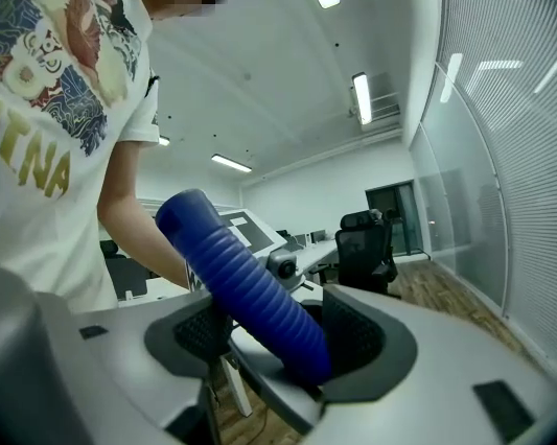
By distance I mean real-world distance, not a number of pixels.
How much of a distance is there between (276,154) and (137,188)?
4.03 meters

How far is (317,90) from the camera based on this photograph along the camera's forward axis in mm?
2495

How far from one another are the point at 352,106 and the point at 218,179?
4401 millimetres

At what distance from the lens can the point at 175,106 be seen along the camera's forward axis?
7.238 ft

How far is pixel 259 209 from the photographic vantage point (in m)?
5.35

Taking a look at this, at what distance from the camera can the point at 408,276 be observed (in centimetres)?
237.5

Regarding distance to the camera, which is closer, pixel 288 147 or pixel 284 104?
pixel 284 104

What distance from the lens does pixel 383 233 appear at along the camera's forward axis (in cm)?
132.5

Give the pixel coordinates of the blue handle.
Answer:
(253, 290)

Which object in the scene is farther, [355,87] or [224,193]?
[224,193]

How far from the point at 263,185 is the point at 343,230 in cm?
402.6

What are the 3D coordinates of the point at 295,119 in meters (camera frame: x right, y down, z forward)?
(0.417, -2.489, 3.323)

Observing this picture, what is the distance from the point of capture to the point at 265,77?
209.6cm

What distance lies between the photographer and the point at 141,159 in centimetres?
284.0

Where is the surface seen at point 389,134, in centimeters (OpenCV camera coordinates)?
(271.4, -208.4, 299.2)

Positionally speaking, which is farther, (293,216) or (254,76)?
(293,216)

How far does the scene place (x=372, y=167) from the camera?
3573 mm

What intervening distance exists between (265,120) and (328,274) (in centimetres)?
406.0
